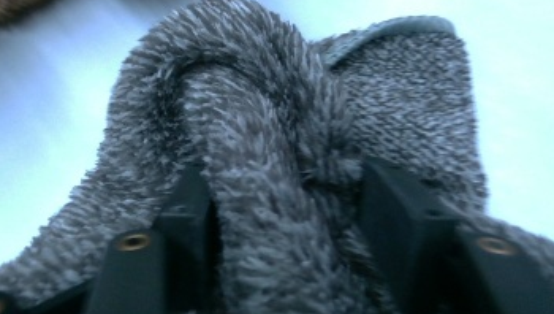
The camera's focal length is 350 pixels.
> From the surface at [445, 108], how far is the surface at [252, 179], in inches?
2.9 in
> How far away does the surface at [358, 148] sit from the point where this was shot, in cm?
9.9 cm
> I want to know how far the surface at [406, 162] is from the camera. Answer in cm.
10.0 cm
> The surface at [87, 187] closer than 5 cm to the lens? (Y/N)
N
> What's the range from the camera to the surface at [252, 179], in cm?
8.0 cm
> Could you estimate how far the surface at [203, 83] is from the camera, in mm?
91 mm
